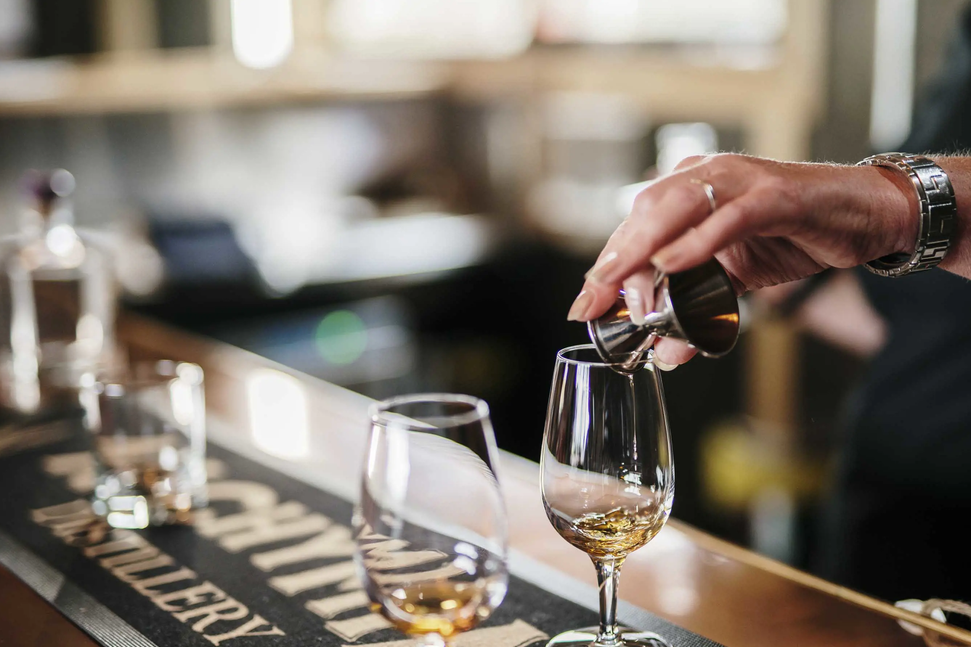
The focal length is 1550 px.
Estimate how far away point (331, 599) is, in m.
0.816
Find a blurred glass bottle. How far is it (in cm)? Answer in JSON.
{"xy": [47, 301], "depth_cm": 131.3}
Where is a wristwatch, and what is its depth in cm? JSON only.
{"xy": [927, 215], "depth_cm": 76.2}
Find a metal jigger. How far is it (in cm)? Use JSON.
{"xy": [673, 317], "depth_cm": 67.6}
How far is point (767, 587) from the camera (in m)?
0.841
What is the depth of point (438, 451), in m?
0.657
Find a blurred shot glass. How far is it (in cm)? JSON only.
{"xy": [149, 444], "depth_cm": 95.4}
